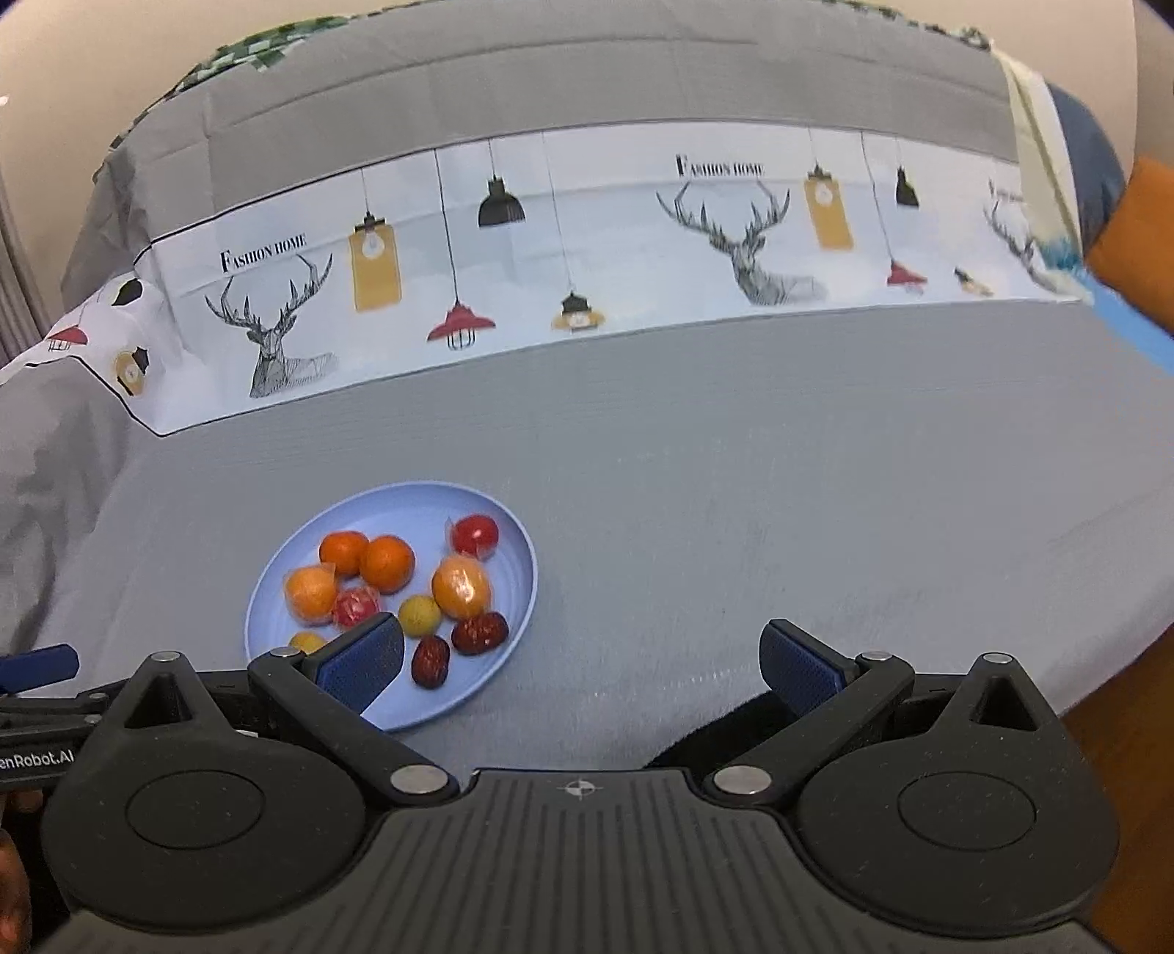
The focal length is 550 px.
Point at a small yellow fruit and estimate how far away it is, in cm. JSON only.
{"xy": [417, 610], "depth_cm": 30.9}
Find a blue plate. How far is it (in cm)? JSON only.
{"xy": [413, 511], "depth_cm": 38.7}
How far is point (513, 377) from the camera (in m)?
0.535
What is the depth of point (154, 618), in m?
0.331
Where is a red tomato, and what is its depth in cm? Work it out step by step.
Position in the image: (475, 534)
Edges: (449, 526), (498, 542)
Apparent size = √((498 − 449)² + (542 − 526)²) = 52 px
True size ≈ 3.3 cm
Depth = focal length × true size ÷ apparent size = 550 × 3.3 ÷ 52 = 34.9 cm
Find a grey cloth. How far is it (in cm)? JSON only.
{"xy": [939, 485], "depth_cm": 36.8}
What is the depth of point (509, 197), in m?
0.601
